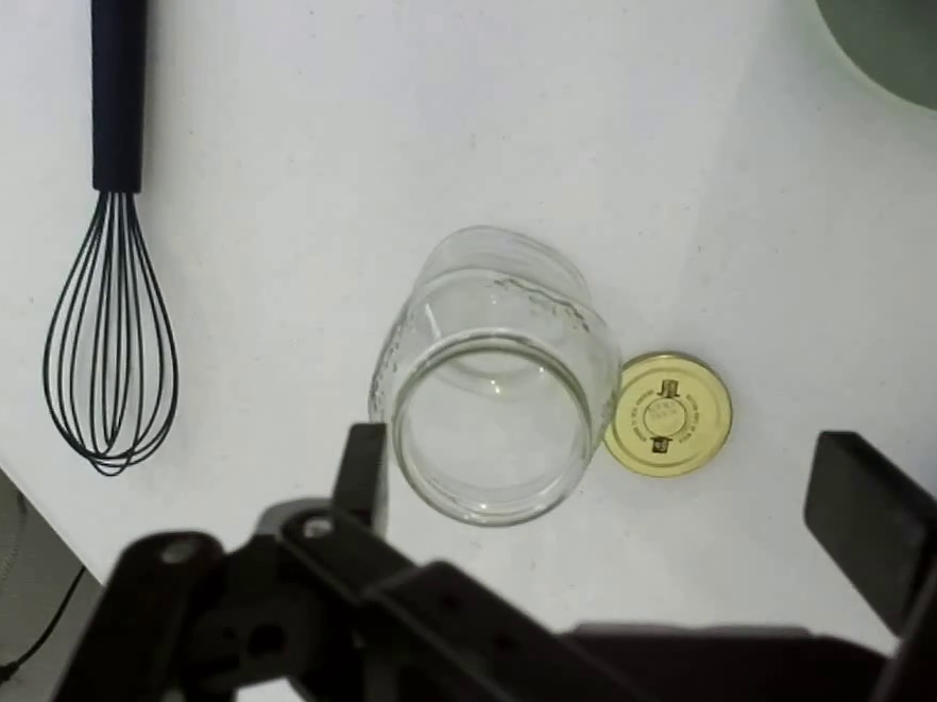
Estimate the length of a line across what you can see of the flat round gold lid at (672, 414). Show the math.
Physical size ~ 6.6 cm
Edge pixels: (655, 477), (689, 356)
Size in pixels = sqrt((689 - 655)**2 + (477 - 356)**2) = 126 px
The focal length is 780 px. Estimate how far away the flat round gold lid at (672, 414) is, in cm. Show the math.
Distance = focal length * physical size / size in pixels = 780 * 6.6 / 126 = 40.9 cm
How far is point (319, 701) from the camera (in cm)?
11.0
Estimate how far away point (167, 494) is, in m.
0.436
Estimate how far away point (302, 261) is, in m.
0.392
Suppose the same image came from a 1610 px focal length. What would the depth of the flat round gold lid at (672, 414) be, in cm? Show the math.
Distance = focal length * physical size / size in pixels = 1610 * 6.6 / 126 = 84.3 cm
